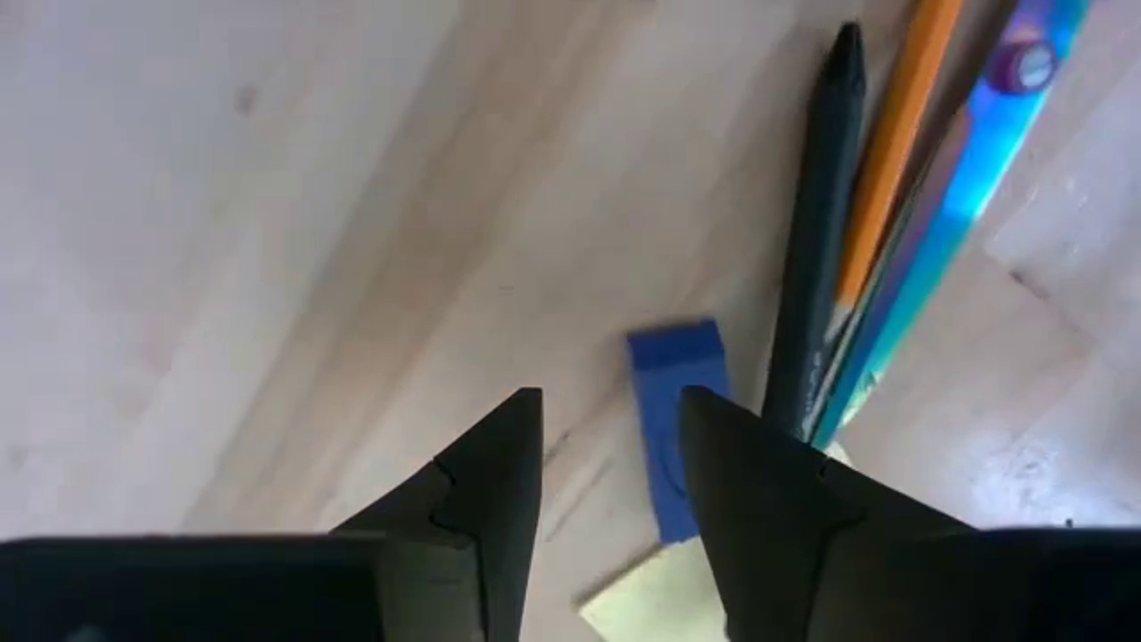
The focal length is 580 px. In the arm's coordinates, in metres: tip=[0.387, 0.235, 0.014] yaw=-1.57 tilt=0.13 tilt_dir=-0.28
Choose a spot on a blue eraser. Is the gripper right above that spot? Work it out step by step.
Blue eraser: pixel (674, 353)
Where the gripper would land: (615, 386)
Error right in the image ≈ 0.012 m
Error up in the image ≈ 0.009 m
Image right, in the arm's axes = (cos(yaw), sin(yaw)) = (cos(-1.57), sin(-1.57)) = (0.001, -1.000)
Image up, in the arm's axes = (-sin(yaw), cos(yaw)) = (1.000, 0.001)
Move = error right * image right + error up * image up = 0.012 * (0.001, -1.000) + 0.009 * (1.000, 0.001) = (0.009, -0.012) m
New position = tip + move = (0.387, 0.235) + (0.009, -0.012) = (0.396, 0.223) m
Distance to move = sqrt(0.009^2 + (-0.012)^2) = 0.015 m
Lined up (within 0.02 m)? 0.015 < 0.02, so yes
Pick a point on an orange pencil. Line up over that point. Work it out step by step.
Orange pencil: pixel (913, 63)
Where the gripper would land: (615, 386)
Error right in the image ≈ 0.055 m
Error up in the image ≈ 0.065 m
Image right, in the arm's axes = (cos(yaw), sin(yaw)) = (cos(-1.57), sin(-1.57)) = (0.001, -1.000)
Image up, in the arm's axes = (-sin(yaw), cos(yaw)) = (1.000, 0.001)
Move = error right * image right + error up * image up = 0.055 * (0.001, -1.000) + 0.065 * (1.000, 0.001) = (0.065, -0.055) m
New position = tip + move = (0.387, 0.235) + (0.065, -0.055) = (0.452, 0.180) m
Distance to move = sqrt(0.065^2 + (-0.055)^2) = 0.085 m
Lined up before moving (within 0.02 m)? 0.085 >= 0.02, so no
